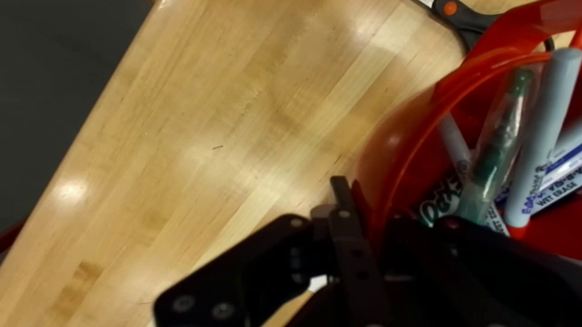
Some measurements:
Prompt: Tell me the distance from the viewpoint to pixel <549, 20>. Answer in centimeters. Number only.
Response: 13.9

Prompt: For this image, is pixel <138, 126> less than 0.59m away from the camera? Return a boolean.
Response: true

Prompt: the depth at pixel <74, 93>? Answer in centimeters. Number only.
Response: 111.4

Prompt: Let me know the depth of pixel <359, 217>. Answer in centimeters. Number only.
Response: 13.2

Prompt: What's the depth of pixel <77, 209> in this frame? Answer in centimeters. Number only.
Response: 36.5

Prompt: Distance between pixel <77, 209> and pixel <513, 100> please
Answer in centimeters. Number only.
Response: 40.4

